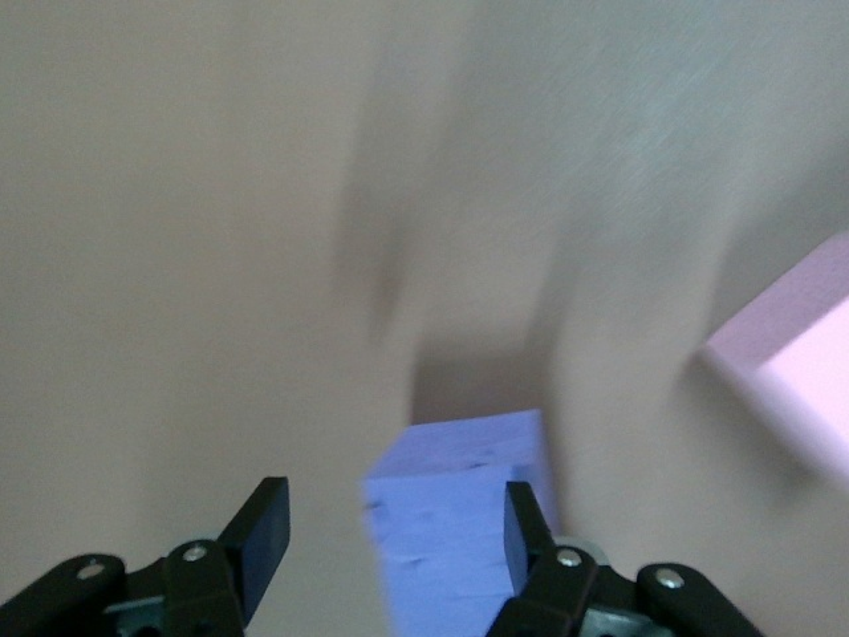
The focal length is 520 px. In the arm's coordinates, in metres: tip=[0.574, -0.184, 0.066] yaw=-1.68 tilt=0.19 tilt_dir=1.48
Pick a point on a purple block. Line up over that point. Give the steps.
Purple block: at (434, 490)
Where the gripper would land: (405, 502)
Gap right in the picture ≈ 0.010 m
Gap up in the picture ≈ 0.005 m
Picture right, in the arm's axes = (cos(yaw), sin(yaw)) = (cos(-1.68), sin(-1.68)) = (-0.109, -0.994)
Picture up, in the arm's axes = (-sin(yaw), cos(yaw)) = (0.994, -0.109)
Move = gap right × picture right + gap up × picture up = 0.010 × (-0.109, -0.994) + 0.005 × (0.994, -0.109) = (0.004, -0.010) m
New position = tip + move = (0.574, -0.184) + (0.004, -0.010) = (0.578, -0.194) m
Length of the move = √(0.004² + (-0.010)²) = 0.011 m
Lined up before the move (within 0.02 m)? 0.011 < 0.02, so yes
